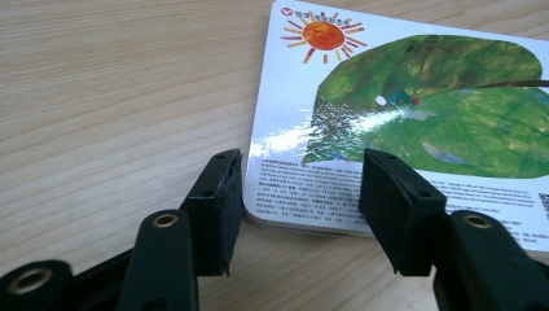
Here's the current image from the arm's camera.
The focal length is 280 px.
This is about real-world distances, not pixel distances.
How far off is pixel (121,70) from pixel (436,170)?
15.3cm

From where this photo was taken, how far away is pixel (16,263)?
That's 9.6cm.

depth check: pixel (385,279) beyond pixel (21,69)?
No.

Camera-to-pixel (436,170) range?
Looks like 11.7cm.

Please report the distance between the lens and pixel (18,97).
It's roughly 12.4cm from the lens.

